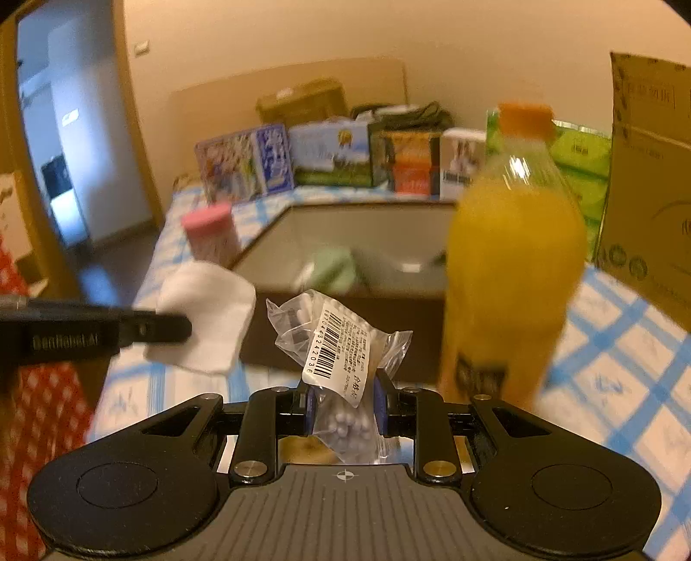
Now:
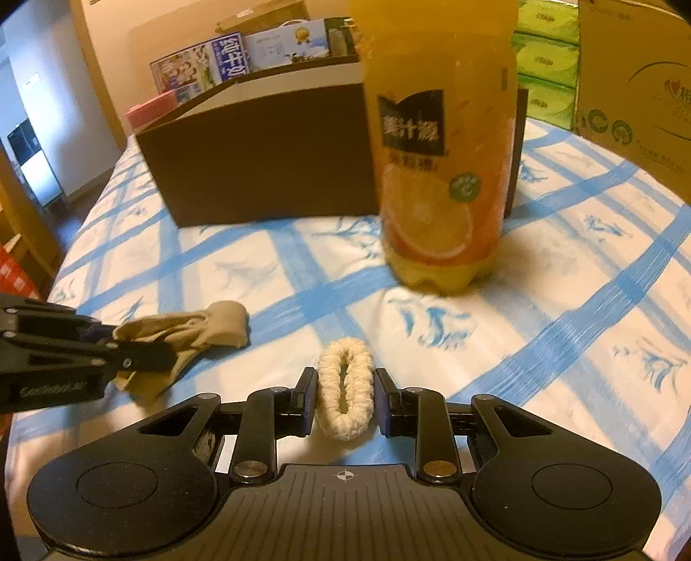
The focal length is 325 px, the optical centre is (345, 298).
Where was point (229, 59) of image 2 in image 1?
[272, 153]
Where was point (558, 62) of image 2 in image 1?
[587, 196]
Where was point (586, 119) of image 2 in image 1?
[607, 254]
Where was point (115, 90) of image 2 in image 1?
[153, 152]
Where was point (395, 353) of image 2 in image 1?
hidden
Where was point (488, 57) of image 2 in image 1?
[547, 336]
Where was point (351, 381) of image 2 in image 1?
hidden
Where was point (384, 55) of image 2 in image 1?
[470, 326]
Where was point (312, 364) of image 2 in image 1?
hidden
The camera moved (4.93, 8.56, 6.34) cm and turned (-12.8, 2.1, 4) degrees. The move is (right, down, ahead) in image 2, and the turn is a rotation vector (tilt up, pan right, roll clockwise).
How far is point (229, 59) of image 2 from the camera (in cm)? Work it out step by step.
In image 1: (272, 153)
Lens distortion: too large to triangulate
Depth ≈ 71.2 cm
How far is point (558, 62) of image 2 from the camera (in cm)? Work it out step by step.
In image 1: (587, 196)
Lens distortion: too large to triangulate
Depth ≈ 33.8 cm
